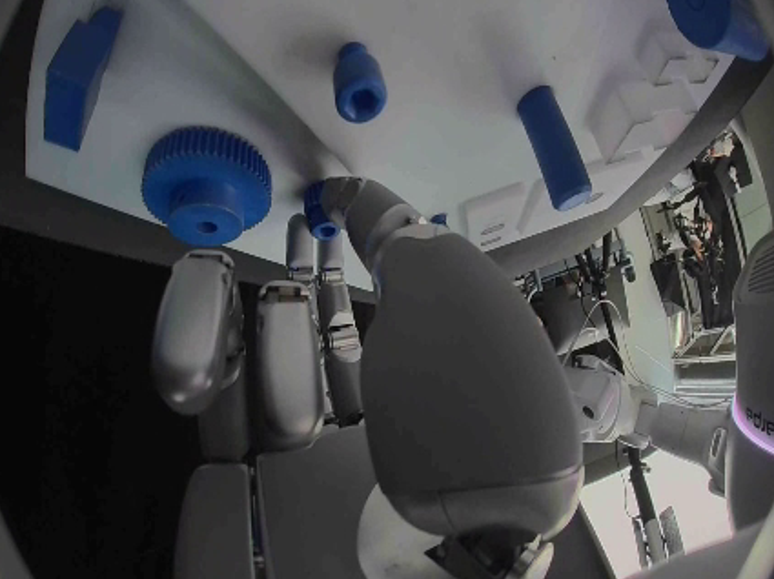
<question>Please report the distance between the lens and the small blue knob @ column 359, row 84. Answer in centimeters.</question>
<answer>approximately 4.9 centimeters</answer>
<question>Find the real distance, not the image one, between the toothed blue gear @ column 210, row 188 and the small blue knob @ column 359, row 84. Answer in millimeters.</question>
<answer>approximately 70 millimeters</answer>
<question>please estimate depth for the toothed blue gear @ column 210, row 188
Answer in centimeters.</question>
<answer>approximately 8.0 centimeters</answer>
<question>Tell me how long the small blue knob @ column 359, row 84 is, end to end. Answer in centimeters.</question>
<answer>approximately 1.9 centimeters</answer>
